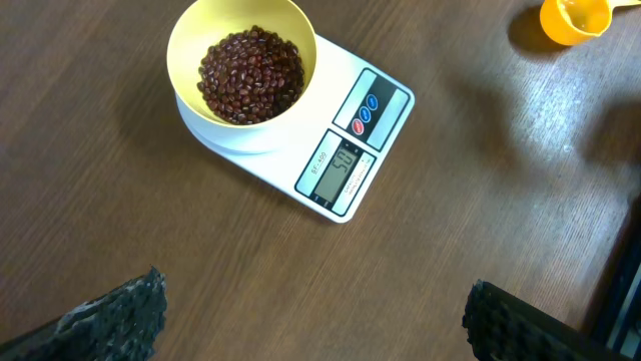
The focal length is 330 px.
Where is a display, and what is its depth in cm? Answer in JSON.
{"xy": [344, 160], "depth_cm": 31.4}
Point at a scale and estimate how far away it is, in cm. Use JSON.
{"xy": [322, 166], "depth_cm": 31.1}
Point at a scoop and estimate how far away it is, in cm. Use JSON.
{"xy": [575, 19], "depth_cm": 34.7}
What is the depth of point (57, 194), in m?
0.323
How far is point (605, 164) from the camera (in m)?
0.339
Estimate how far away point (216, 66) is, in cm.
29.3
